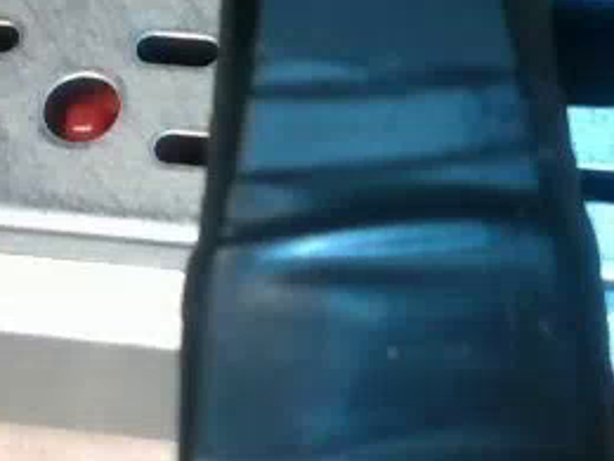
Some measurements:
What's the range from the camera to the surface at (x=546, y=221) in mm?
91 mm
From the camera, how far is the surface at (x=31, y=299) in mm?
202 mm
I need to know: is the surface at (x=551, y=313) over 200 mm from the camera?
no
